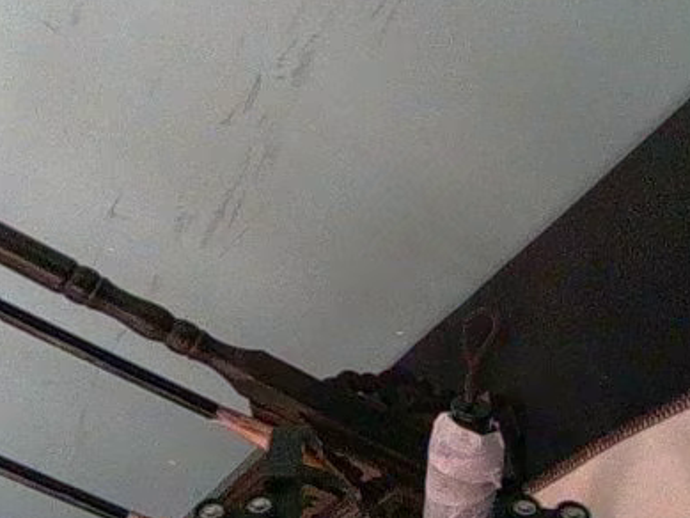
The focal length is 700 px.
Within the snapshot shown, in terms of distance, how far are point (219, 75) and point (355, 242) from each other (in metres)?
0.133

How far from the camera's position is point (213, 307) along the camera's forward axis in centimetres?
50.0

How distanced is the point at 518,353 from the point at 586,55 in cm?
15.3

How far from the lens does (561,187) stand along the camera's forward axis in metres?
0.384

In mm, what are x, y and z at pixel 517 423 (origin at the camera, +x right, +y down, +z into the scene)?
(82, 78, 333)

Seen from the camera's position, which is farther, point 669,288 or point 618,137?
point 618,137

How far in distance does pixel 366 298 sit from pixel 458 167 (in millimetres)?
123

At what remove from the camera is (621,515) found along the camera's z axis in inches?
9.90

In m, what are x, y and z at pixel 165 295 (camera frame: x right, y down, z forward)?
(-0.127, 0.026, 0.499)

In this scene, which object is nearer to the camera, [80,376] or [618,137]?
[618,137]

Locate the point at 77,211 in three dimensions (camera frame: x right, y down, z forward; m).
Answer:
(-0.173, -0.031, 0.453)

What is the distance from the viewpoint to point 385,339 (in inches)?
19.47

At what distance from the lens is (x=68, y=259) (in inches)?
9.84

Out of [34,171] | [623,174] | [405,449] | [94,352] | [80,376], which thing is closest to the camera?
[94,352]

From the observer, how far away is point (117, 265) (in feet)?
1.585

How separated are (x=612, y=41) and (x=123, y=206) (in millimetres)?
302

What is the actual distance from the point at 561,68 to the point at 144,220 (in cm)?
26.9

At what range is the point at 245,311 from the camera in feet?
1.629

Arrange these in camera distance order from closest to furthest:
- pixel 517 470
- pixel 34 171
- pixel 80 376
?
pixel 517 470, pixel 34 171, pixel 80 376

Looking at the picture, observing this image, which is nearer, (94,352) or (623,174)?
(94,352)

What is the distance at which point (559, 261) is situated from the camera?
0.369m

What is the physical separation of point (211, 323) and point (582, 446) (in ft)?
0.979

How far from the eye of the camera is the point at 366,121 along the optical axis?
375 mm
